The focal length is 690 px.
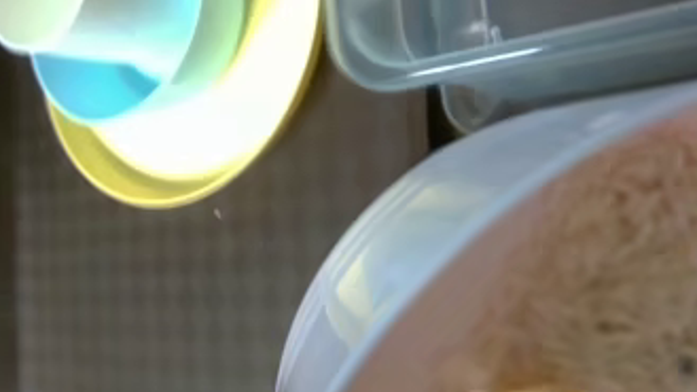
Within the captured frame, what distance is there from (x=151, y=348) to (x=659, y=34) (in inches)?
11.19

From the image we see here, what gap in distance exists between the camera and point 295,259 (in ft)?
1.031

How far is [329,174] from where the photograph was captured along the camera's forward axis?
12.11 inches

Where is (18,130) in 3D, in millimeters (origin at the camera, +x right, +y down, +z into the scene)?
(-210, -42, 417)

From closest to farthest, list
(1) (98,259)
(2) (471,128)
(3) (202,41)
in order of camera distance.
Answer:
(2) (471,128), (3) (202,41), (1) (98,259)

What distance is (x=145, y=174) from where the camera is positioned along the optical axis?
0.354 m

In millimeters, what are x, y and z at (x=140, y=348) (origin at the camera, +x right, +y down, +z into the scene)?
(-113, 83, 360)

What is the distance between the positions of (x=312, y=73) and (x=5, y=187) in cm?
23.7

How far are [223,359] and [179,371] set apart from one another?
3.1 centimetres

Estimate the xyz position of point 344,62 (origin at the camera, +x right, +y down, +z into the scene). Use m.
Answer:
(-0.002, -0.037, 0.196)

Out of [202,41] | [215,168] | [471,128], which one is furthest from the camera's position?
[215,168]

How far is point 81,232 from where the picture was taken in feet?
1.265

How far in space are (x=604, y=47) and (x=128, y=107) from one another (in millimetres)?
233

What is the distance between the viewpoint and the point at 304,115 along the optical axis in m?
0.316

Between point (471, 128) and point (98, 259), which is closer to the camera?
point (471, 128)

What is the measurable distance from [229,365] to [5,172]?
21.1 centimetres

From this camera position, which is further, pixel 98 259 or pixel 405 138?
pixel 98 259

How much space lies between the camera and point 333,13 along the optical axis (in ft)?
0.640

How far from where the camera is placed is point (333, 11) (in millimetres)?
195

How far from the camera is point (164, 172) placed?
0.348 m

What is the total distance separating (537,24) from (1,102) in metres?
0.335

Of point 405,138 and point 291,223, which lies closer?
point 405,138

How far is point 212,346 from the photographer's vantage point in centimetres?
33.6
